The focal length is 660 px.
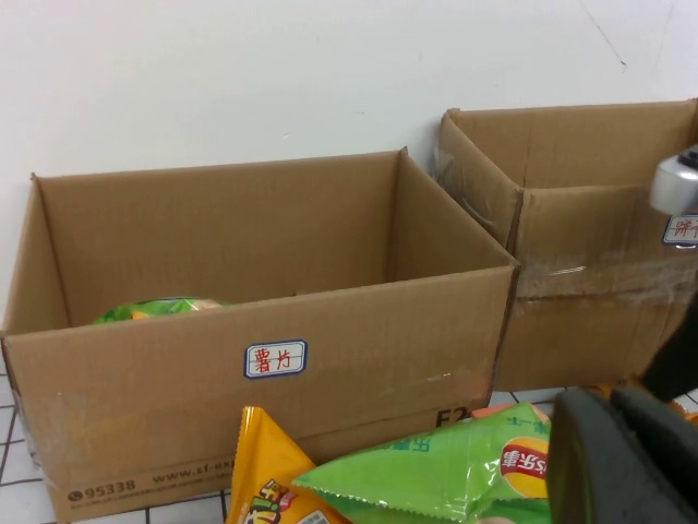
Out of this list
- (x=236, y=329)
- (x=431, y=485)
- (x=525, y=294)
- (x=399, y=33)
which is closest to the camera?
(x=431, y=485)

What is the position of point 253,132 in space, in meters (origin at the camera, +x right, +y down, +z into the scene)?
(-0.079, -0.119, 0.567)

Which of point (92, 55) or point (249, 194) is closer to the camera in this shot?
point (92, 55)

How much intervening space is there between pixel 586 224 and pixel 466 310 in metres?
0.113

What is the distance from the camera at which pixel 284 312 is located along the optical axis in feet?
1.262

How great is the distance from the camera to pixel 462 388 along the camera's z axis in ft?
1.564

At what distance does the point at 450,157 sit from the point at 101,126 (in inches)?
11.44

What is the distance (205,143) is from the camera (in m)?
0.561

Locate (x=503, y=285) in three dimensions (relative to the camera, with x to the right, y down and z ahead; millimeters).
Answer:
(105, 10, 439)

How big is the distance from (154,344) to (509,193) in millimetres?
262

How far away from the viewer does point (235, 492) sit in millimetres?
359

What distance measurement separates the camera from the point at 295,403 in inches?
16.75

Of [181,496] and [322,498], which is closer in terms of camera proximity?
[322,498]

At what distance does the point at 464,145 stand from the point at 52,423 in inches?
14.49

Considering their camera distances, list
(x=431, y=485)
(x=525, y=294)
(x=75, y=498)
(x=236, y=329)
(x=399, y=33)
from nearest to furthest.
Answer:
(x=431, y=485), (x=236, y=329), (x=75, y=498), (x=525, y=294), (x=399, y=33)

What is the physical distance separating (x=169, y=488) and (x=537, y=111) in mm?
445

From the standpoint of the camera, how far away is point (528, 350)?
53.0 centimetres

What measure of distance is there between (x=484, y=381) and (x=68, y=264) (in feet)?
1.139

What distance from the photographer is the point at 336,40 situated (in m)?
0.546

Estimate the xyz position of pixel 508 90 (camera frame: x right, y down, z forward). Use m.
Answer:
(0.152, -0.167, 0.614)

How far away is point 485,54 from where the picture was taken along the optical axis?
23.17 inches

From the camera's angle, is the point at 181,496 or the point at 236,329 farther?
the point at 181,496

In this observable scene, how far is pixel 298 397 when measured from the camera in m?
0.424
